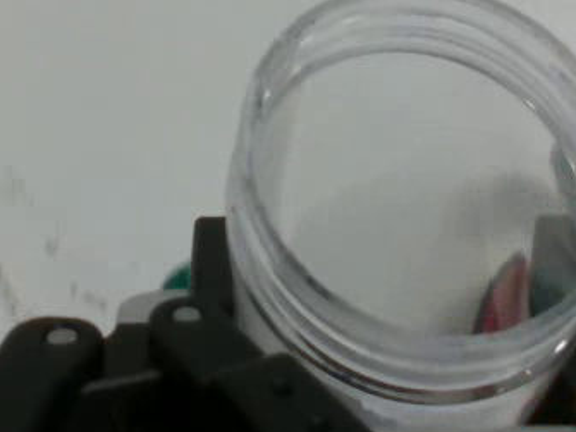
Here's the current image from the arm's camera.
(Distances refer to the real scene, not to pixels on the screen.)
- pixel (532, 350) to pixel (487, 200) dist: 1.6 in.
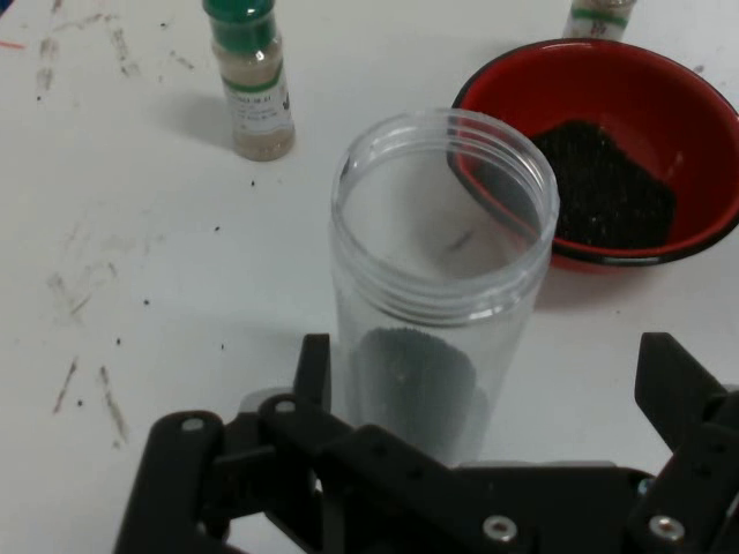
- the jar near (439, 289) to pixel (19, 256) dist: 12.0 in.
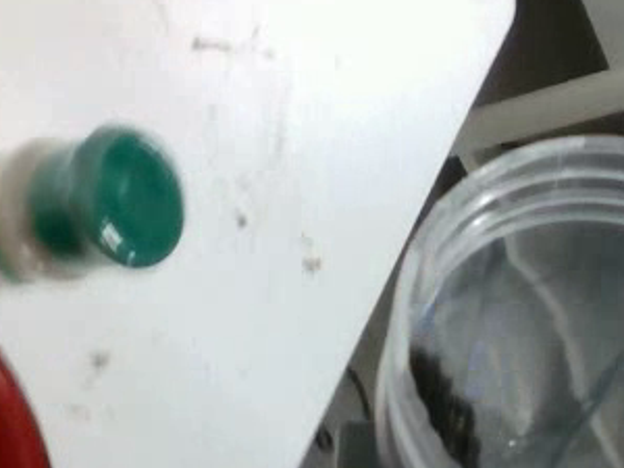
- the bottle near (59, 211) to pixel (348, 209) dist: 10.5 in.
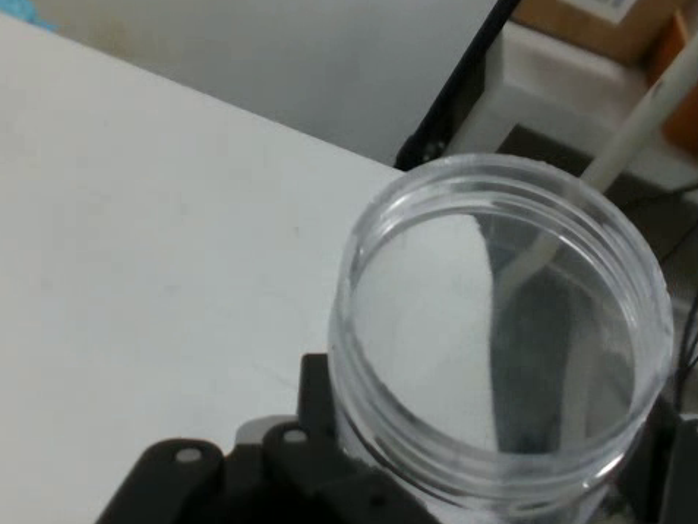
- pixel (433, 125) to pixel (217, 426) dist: 20.2 in.
